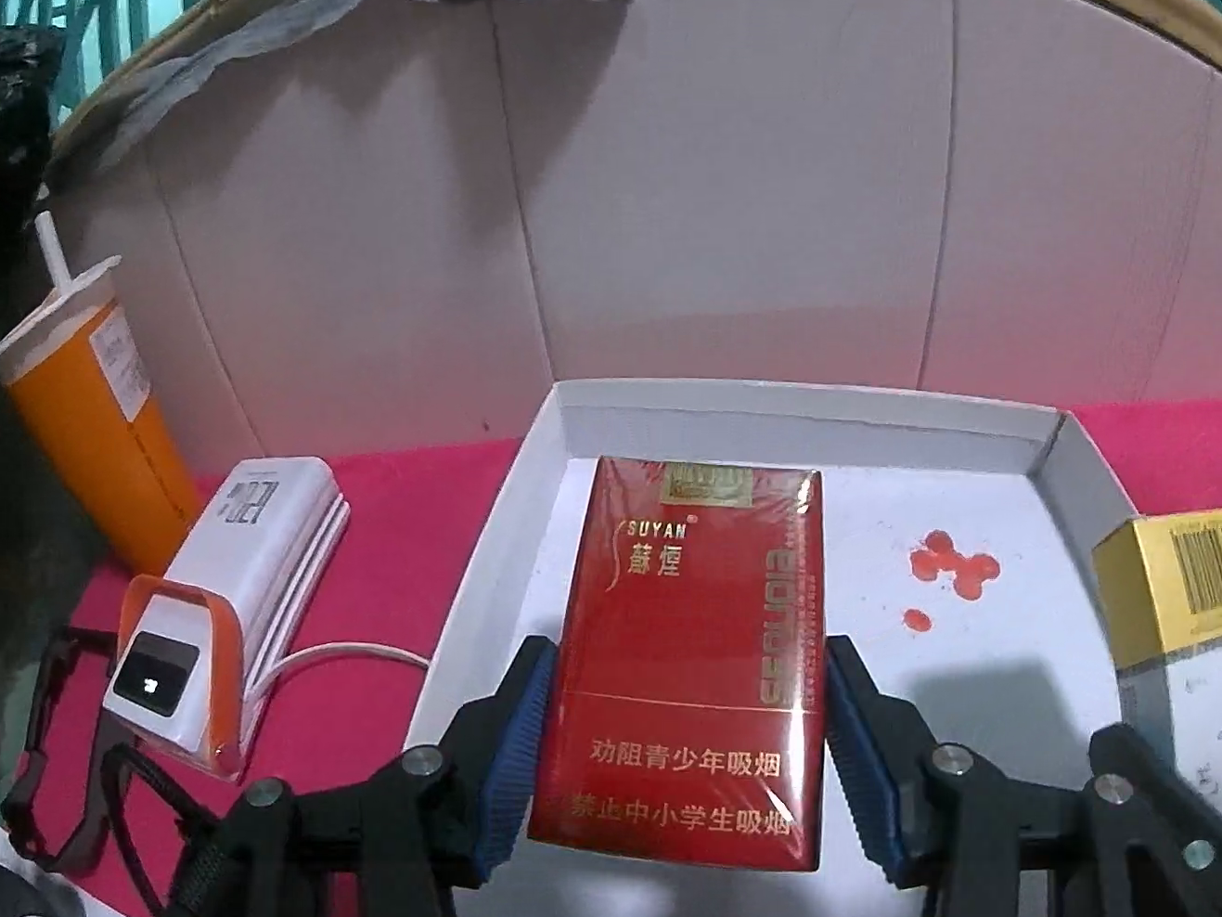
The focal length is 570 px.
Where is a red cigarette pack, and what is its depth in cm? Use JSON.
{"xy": [693, 665], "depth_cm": 10.3}
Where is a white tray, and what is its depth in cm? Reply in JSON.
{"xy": [1077, 469], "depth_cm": 22.6}
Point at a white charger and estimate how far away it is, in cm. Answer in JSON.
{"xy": [228, 589], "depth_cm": 16.8}
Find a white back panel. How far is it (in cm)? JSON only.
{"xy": [740, 182], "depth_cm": 22.0}
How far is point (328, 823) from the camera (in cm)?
6.2
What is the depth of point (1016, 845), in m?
0.05
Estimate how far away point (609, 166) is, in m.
0.21
